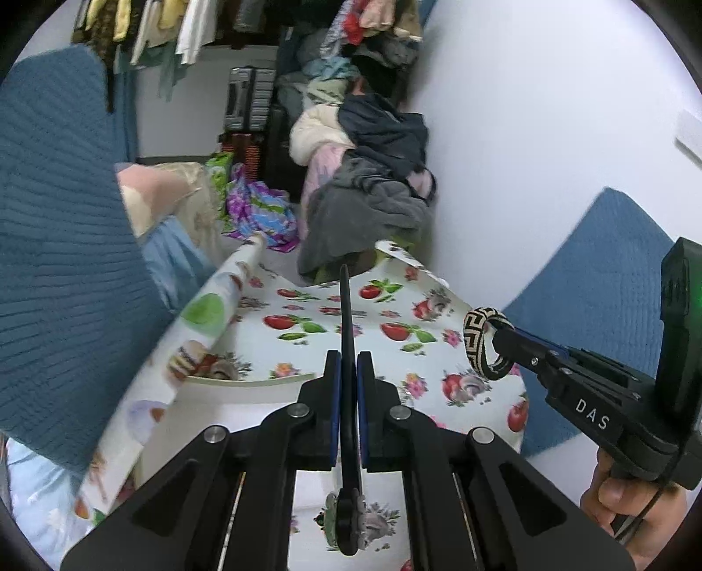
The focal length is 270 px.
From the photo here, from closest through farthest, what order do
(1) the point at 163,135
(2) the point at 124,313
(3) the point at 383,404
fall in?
(3) the point at 383,404
(2) the point at 124,313
(1) the point at 163,135

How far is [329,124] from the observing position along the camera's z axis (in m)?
1.04

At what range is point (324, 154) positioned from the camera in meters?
1.02

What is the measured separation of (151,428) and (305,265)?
92.1 centimetres

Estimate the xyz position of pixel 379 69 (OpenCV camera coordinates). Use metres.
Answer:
(0.174, -1.209, 1.108)

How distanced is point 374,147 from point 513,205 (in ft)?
1.78

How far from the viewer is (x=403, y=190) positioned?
2.727ft

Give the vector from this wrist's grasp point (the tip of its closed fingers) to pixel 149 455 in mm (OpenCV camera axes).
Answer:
(-261, 184, 102)

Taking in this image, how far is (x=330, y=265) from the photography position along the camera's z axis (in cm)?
102.8

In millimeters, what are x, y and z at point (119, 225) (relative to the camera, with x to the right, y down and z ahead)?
(-322, -91, 271)

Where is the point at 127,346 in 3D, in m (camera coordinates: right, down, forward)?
(-0.335, 0.086, 0.303)

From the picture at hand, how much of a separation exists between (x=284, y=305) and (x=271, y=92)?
1244 mm

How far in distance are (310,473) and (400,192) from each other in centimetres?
79.5

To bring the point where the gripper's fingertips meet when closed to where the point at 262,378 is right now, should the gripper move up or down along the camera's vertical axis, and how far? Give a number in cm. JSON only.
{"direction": "down", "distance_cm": 11.6}

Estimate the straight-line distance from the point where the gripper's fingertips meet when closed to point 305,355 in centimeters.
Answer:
36.6

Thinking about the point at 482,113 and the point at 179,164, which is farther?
the point at 482,113

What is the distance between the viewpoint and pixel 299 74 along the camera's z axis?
123.9cm

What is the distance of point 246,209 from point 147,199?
38.21 inches

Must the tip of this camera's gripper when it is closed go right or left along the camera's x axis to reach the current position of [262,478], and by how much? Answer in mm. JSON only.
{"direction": "left", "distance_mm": 20}

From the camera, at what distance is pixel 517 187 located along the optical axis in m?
0.60

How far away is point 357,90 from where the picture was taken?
3.711 ft

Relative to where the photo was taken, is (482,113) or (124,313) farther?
(482,113)

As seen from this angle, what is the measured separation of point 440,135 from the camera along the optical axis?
96.6 centimetres

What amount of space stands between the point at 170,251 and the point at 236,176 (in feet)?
3.17

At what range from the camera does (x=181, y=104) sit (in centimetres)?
144.0

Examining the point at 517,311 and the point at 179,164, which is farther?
the point at 179,164

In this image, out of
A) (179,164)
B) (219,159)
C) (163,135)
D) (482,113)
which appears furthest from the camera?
(163,135)
